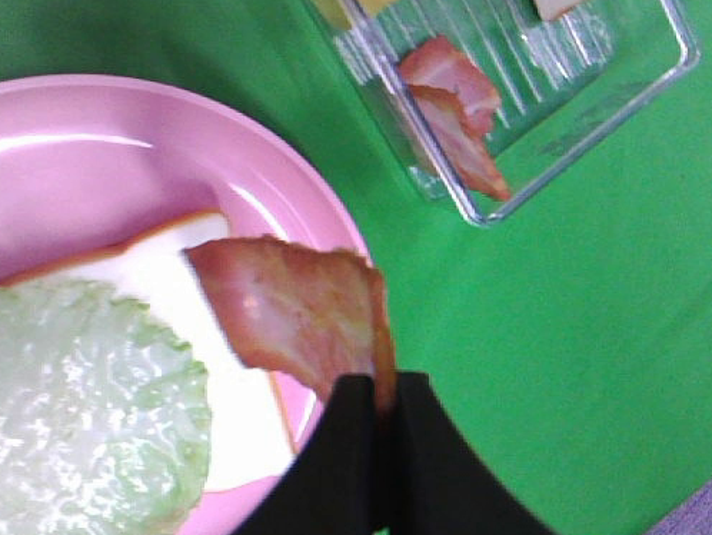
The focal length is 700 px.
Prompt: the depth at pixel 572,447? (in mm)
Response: I'd estimate 361 millimetres.

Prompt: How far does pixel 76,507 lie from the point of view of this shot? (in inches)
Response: Somewhere near 9.8 inches.

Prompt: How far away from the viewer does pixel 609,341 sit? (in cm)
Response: I'd say 36.4 centimetres.

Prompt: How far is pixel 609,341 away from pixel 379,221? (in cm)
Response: Straight line: 14.5 centimetres.

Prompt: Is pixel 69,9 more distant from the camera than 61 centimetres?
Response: No.

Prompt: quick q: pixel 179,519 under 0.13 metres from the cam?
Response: No.

